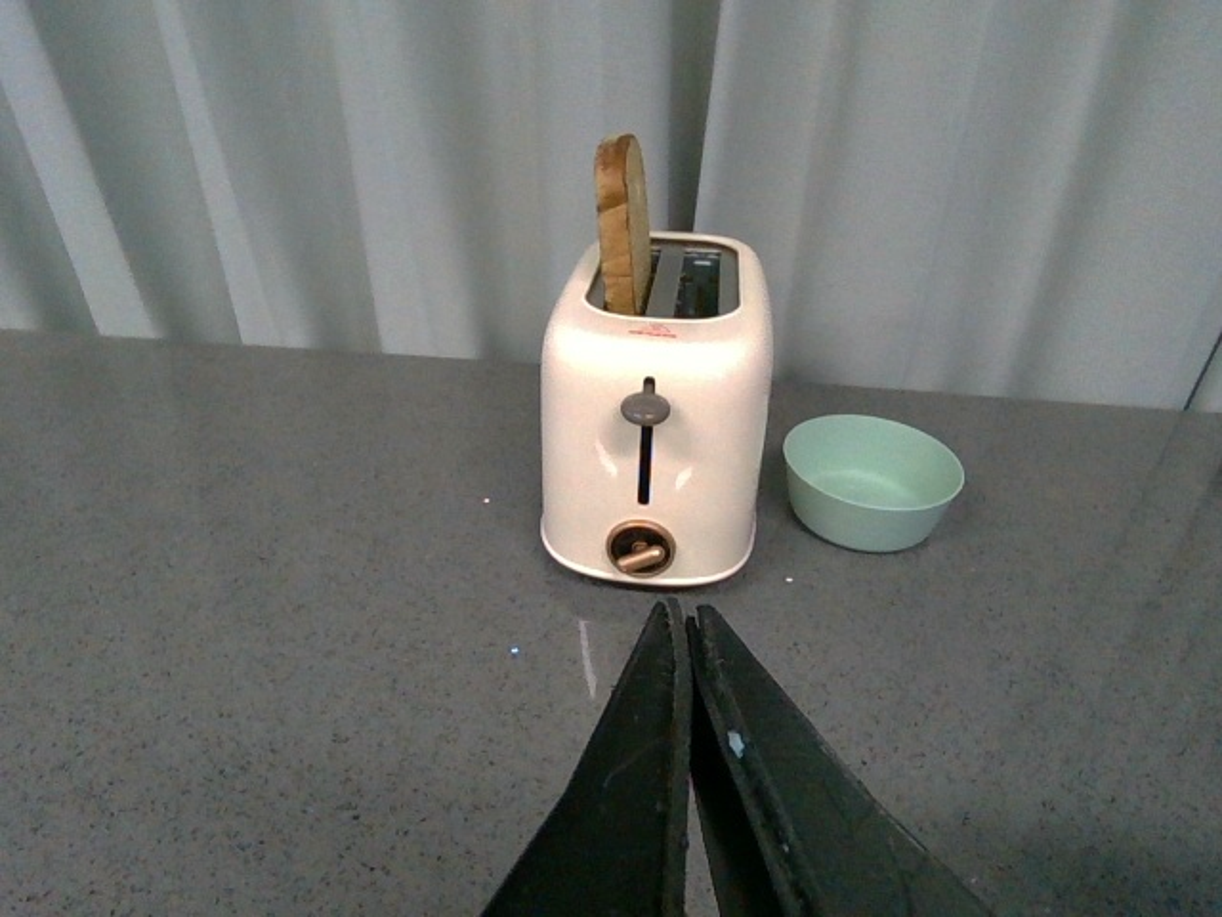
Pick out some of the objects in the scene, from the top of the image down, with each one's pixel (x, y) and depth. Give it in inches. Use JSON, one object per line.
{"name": "bread slice", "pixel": [621, 197], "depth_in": 16.5}
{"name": "white toaster", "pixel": [653, 423], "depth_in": 14.1}
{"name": "mint green bowl", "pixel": [858, 482], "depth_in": 22.5}

